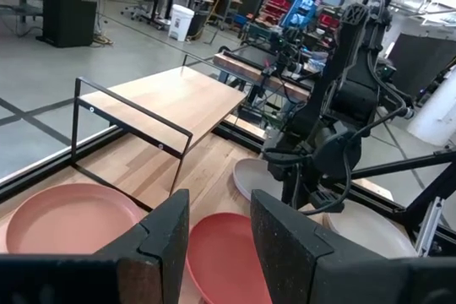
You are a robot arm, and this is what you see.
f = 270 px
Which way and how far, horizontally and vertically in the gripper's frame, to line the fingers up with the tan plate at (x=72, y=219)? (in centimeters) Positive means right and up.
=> (-20.6, -18.2)
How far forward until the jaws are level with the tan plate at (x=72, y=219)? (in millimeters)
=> 263
